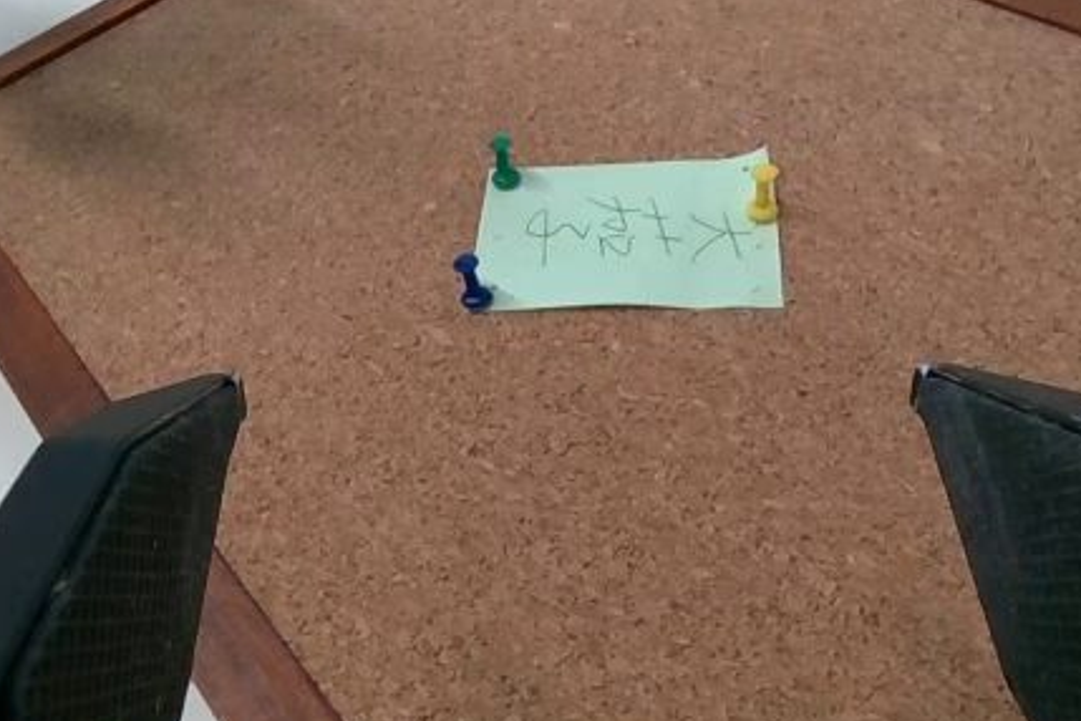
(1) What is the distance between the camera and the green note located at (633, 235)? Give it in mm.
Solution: The camera is 246 mm from the green note located at (633, 235).
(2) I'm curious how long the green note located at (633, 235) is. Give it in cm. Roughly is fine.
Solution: Looks like 7 cm.
